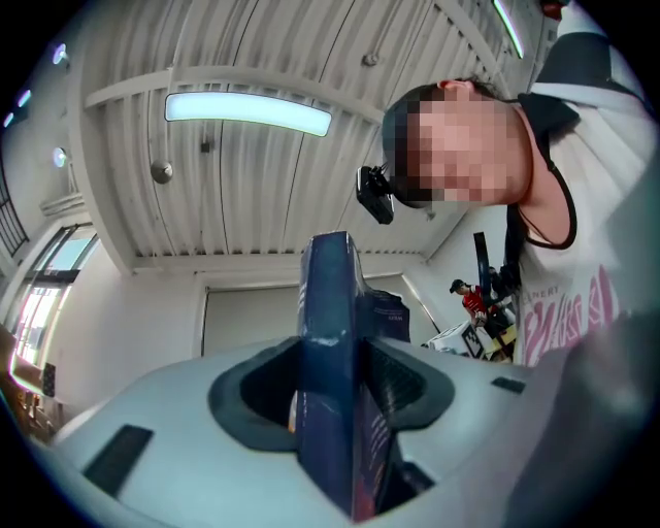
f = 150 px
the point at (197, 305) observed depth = 1.372 meters.
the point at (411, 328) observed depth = 2.258 meters.
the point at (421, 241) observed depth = 3.304 meters.
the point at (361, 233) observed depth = 2.473 meters.
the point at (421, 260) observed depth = 3.710 meters.
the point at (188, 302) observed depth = 1.347 meters.
